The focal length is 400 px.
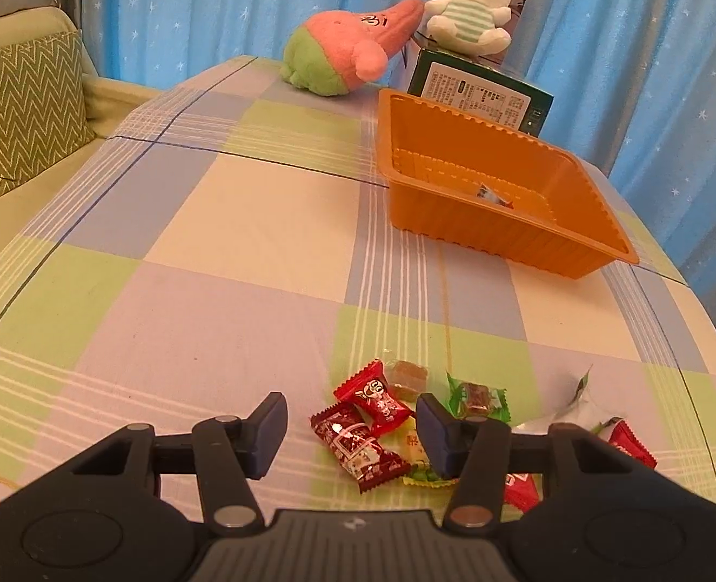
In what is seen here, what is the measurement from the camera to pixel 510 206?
15.99 inches

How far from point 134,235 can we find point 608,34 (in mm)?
943

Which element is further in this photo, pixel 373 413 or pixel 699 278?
pixel 699 278

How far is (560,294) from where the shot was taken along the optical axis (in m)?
0.35

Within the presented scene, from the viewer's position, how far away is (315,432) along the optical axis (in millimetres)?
196

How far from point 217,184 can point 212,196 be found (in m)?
0.02

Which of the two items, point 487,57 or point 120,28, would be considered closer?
point 487,57

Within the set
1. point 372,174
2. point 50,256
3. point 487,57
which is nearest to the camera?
point 50,256

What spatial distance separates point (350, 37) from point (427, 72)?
0.13 m

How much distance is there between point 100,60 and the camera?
0.98 meters

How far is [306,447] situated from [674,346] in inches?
16.46

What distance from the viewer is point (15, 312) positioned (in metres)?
0.19

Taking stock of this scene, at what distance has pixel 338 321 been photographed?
0.26 metres

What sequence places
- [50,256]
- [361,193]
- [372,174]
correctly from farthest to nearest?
[372,174] > [361,193] > [50,256]

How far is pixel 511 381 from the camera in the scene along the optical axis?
263 mm

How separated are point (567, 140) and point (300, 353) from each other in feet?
2.84

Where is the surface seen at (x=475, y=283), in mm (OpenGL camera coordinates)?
(99, 6, -330)

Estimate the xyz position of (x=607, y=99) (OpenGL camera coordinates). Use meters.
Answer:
(0.546, 0.422, -0.685)

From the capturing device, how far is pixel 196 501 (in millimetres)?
159

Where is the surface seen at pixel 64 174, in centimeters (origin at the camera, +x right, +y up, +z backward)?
(-76.6, 31.1, -81.6)

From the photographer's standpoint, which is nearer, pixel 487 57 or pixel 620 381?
pixel 620 381

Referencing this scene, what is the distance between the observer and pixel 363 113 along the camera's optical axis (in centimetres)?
54.7

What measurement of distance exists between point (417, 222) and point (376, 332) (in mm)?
125
